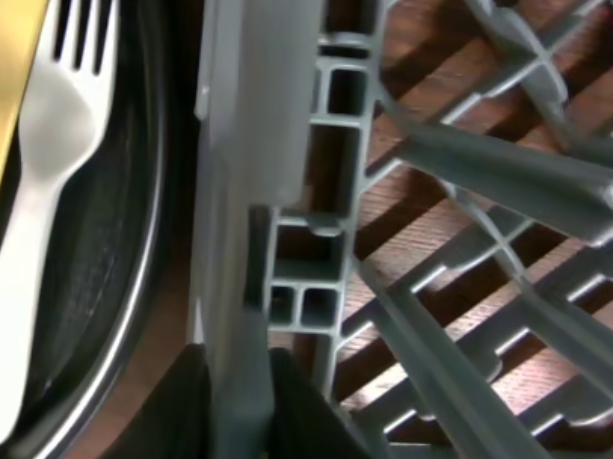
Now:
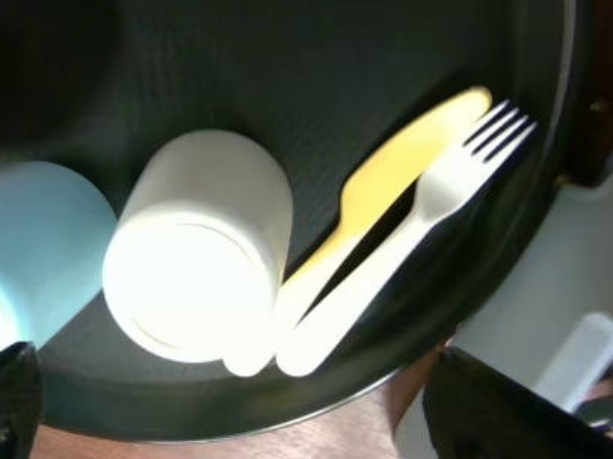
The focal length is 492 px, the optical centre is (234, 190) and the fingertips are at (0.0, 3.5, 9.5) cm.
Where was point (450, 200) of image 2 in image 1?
[69, 143]
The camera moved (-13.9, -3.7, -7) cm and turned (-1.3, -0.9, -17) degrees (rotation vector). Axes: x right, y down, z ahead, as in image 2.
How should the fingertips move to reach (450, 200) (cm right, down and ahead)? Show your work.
Match in image 1: (69, 143)
Lens distortion: small
Corrected for the turn = (69, 143) rotated by (1.3, 0.9, 17) degrees = (99, 87)
Shift in x = 99 - 450 = -351 px
Pixels from centre = 99 - 234 = -135 px
Depth = (focal length * move right - pixels from centre * move ahead) / shift = (492 * (-13.9) - (-135) * (-7)) / (-351) = (-6838.8 - 945) / (-351) = -7783.8 / (-351) = 22.2 cm
Right of the camera = (x - centre x) * depth / focal length = (450 - 234) * 22.2 / 492 = 9.7 cm
Down from the camera = (y - centre y) * depth / focal length = (200 - 190) * 22.2 / 492 = 0.5 cm
From the fingertips = (right, down, depth) - fingertips = (9.7, 0.5, 22.2) - (0.0, 3.5, 9.5) = (9.7, -3.0, 12.7) cm
Between the fingers? no
